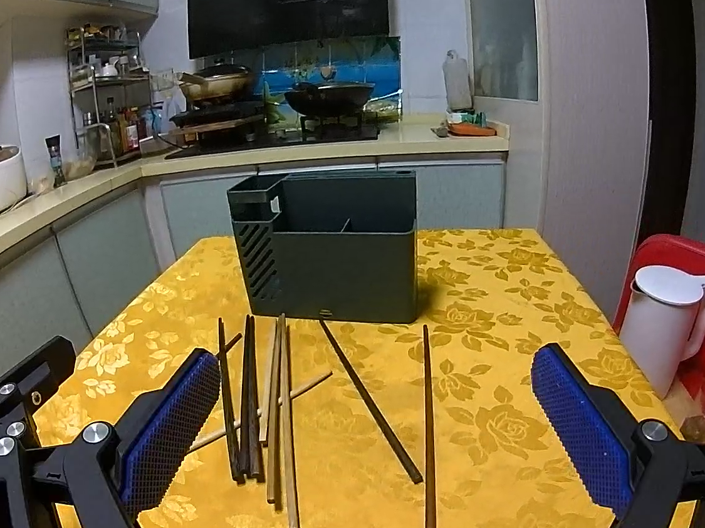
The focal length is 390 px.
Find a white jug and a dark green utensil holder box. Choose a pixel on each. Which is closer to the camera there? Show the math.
White jug: pixel (670, 309), depth ≈ 46.4 cm
Dark green utensil holder box: pixel (325, 244), depth ≈ 41.4 cm
Comparison: 41.4 < 46.4
Answer: dark green utensil holder box
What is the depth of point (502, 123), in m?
1.09
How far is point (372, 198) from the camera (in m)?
0.43
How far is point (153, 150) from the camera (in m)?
1.34
